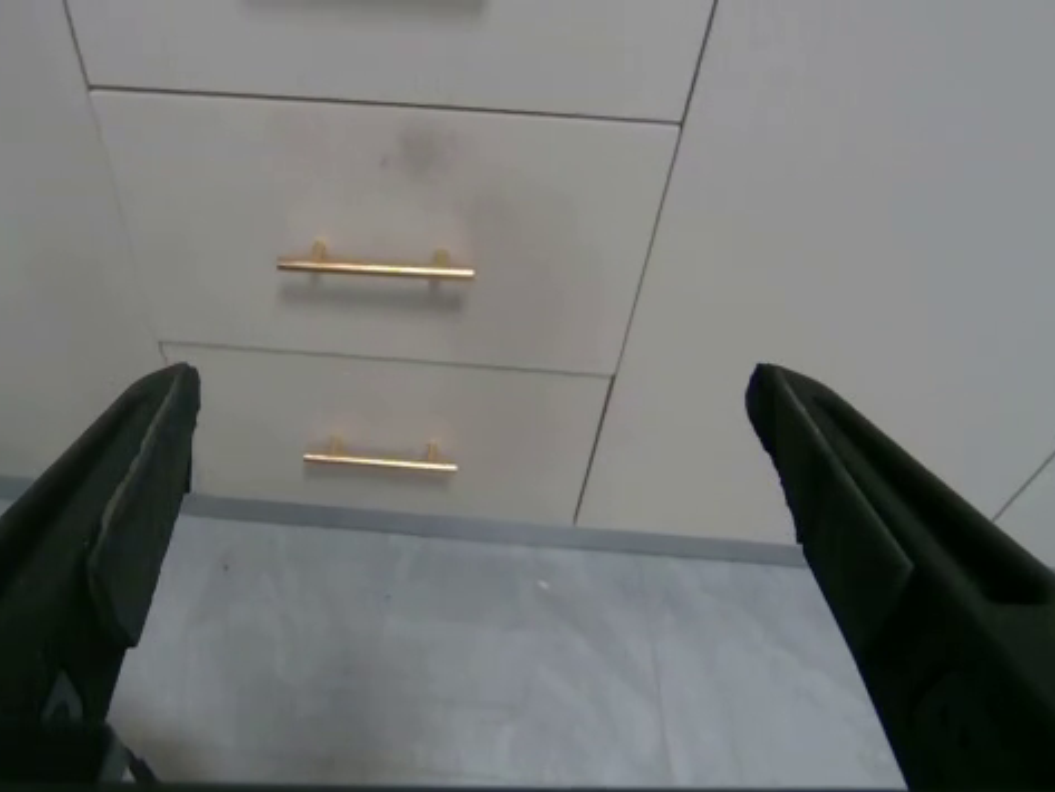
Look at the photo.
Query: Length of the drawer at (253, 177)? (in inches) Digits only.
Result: 15.9
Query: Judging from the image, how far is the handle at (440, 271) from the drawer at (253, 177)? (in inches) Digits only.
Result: 6.1
